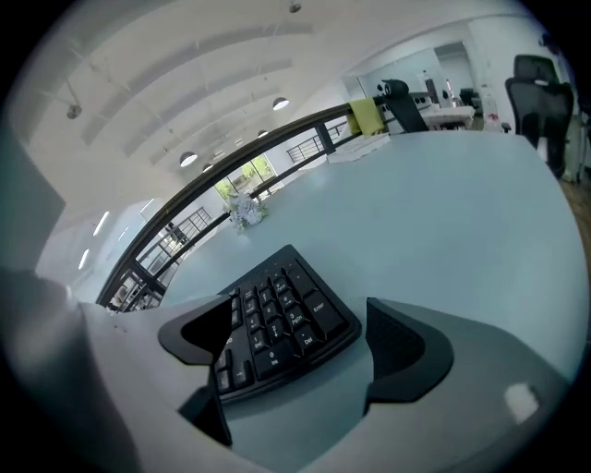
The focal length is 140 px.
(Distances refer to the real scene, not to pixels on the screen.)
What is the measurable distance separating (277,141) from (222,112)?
13.954ft

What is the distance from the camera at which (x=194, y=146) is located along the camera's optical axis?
329.8 centimetres

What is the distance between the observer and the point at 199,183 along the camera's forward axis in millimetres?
532

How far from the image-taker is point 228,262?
0.292m

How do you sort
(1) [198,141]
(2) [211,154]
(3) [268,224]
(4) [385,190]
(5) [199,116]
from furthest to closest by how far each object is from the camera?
(2) [211,154], (1) [198,141], (5) [199,116], (3) [268,224], (4) [385,190]

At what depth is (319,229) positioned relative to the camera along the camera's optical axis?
0.224 metres

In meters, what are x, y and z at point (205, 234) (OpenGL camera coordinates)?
(-0.463, -0.007, -0.638)

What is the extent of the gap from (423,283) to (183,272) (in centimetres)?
62.1

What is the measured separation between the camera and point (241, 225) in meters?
0.386

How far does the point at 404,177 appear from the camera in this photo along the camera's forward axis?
0.708 ft

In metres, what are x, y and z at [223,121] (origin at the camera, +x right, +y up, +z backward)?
(-2.215, 3.398, -3.304)

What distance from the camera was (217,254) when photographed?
36.4cm

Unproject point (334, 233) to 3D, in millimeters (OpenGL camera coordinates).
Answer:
(56, -1, -200)

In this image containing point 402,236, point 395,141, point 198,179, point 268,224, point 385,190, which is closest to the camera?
point 402,236

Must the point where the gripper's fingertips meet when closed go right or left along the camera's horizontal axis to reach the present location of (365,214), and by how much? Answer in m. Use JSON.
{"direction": "right", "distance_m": 0.110}

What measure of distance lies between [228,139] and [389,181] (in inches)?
222.13

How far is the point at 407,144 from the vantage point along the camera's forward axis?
1.106 ft

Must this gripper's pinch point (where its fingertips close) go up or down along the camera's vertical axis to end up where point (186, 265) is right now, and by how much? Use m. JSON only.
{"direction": "down", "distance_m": 0.073}

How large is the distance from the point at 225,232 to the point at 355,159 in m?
0.527

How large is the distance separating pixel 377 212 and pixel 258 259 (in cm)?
21.3

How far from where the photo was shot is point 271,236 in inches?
11.38

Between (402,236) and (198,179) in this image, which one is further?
(198,179)

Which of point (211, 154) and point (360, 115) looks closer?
point (360, 115)

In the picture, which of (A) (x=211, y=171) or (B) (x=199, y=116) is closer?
(A) (x=211, y=171)

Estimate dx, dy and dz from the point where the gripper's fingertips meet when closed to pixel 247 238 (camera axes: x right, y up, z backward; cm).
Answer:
(-11.8, 3.8, -23.5)

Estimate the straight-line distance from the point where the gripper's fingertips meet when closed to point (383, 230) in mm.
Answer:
137

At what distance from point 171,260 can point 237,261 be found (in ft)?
2.115
